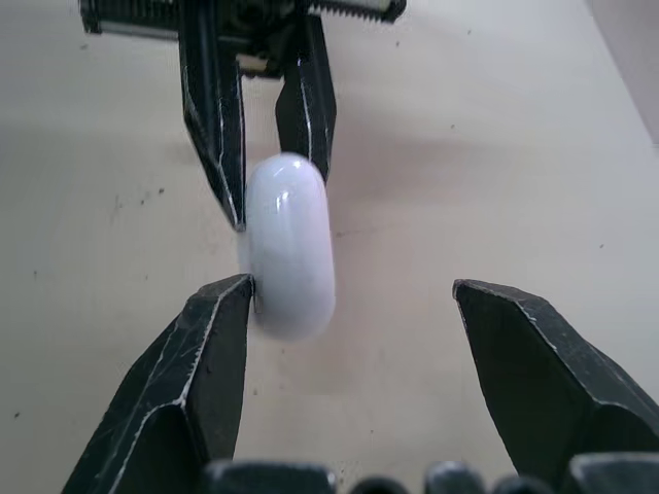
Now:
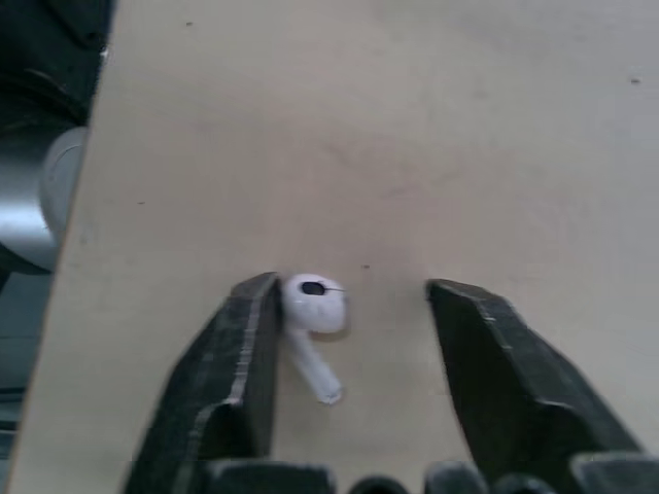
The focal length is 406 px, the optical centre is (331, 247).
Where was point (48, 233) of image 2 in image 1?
out of view
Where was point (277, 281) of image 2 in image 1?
on the gripper
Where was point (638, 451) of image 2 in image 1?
on the gripper
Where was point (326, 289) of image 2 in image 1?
moved
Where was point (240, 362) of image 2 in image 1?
on the gripper
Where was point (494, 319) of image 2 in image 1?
on the gripper
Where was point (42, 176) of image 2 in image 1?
out of view
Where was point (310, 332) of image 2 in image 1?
moved
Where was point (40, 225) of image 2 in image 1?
out of view
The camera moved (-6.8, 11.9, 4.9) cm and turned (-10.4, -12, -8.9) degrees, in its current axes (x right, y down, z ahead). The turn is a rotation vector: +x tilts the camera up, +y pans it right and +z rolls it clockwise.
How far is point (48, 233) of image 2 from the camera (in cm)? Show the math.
Same point in image 1: out of view, so can't triangulate
Depth: about 21.4 cm
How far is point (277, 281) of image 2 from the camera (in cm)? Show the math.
Same point in image 1: it moves with the camera, so can't triangulate
Depth: about 9.4 cm
